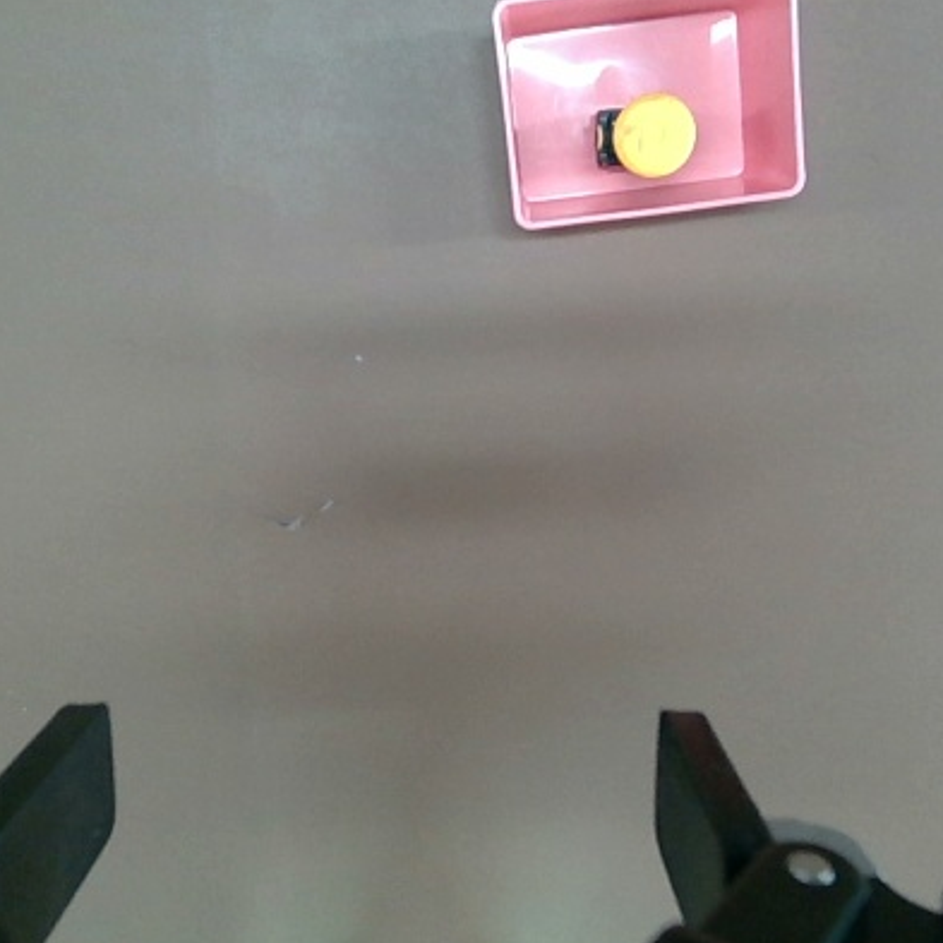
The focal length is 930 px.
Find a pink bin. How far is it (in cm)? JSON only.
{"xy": [713, 39], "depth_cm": 50.6}
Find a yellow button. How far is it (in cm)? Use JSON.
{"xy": [653, 128], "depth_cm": 43.9}
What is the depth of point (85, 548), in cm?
57.2
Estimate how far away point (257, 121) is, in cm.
51.4
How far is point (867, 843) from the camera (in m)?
0.62
